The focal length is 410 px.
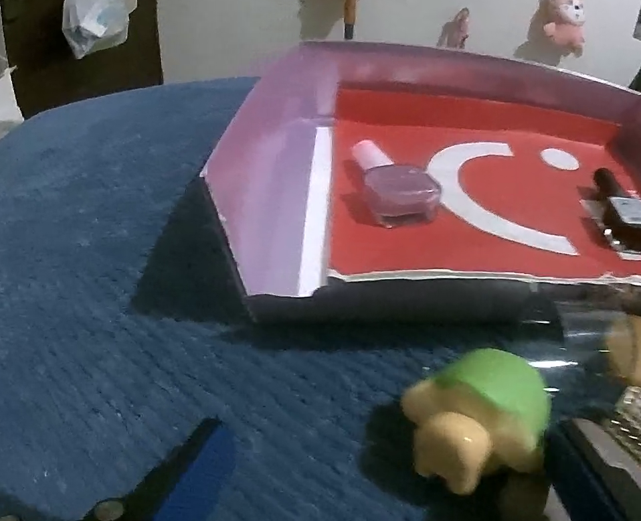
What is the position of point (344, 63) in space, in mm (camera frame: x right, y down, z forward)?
(13, -154, 298)

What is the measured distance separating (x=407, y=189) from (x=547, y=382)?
12.0 cm

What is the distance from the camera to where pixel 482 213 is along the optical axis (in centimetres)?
22.6

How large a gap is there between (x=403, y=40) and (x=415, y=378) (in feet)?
4.626

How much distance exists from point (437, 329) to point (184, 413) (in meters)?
0.105

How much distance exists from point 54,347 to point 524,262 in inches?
9.17

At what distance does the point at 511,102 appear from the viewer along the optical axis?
301 millimetres

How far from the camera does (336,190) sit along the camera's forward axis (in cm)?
24.2

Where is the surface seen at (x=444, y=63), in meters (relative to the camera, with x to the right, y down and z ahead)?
(0.091, -0.158, 0.291)

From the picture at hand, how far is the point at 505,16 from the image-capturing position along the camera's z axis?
3.811 ft

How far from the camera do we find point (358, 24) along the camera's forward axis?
4.089 ft

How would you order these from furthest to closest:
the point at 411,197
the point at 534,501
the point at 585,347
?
the point at 411,197 > the point at 585,347 > the point at 534,501

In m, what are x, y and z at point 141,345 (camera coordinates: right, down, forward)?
(-0.076, 0.033, 0.160)

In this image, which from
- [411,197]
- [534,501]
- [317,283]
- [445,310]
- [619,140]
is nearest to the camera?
[534,501]

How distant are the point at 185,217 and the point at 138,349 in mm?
91

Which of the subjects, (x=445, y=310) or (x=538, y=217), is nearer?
(x=445, y=310)

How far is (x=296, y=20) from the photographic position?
1.264 meters

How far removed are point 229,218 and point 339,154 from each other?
6.10 inches

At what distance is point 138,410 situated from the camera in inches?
5.39

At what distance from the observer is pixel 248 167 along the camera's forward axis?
17.1cm

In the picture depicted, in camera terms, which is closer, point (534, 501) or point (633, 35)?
point (534, 501)

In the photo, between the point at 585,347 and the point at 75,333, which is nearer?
the point at 585,347

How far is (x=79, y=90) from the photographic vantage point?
887 millimetres
